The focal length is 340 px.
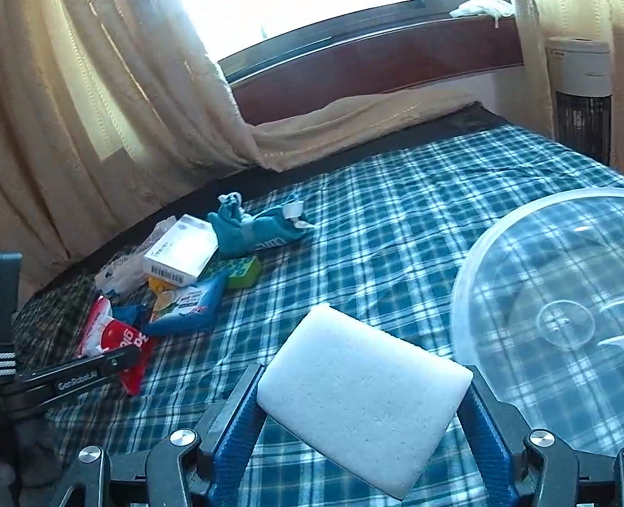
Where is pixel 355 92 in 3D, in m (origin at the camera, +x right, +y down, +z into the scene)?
(0.068, -0.281, 0.548)

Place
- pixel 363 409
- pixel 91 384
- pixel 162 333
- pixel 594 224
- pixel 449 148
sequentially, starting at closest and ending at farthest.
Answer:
pixel 363 409
pixel 91 384
pixel 594 224
pixel 162 333
pixel 449 148

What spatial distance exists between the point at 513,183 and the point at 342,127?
0.311 metres

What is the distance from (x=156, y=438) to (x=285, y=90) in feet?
1.752

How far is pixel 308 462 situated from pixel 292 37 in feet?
2.351

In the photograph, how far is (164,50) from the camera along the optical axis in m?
0.401

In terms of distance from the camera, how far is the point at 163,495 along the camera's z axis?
0.177 ft

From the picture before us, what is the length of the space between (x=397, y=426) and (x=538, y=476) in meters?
0.042

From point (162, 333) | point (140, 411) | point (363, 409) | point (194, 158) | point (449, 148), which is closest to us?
point (363, 409)

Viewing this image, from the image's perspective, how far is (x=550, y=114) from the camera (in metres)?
0.451

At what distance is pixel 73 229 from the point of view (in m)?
0.633

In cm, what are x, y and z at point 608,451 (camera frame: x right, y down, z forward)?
(13.2, 8.9, 9.1)

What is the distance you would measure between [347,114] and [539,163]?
1.043 feet

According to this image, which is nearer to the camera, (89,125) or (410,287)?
(410,287)

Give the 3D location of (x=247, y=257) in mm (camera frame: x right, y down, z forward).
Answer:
(-63, 4, 329)

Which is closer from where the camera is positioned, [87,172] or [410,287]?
[410,287]

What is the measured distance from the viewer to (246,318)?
27.8cm

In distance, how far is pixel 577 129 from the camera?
45.1 centimetres

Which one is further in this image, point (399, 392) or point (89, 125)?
point (89, 125)

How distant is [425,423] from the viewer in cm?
8.4

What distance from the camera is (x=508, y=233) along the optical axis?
0.197 m

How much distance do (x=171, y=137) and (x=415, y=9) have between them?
52.7 cm

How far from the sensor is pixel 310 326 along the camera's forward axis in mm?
110
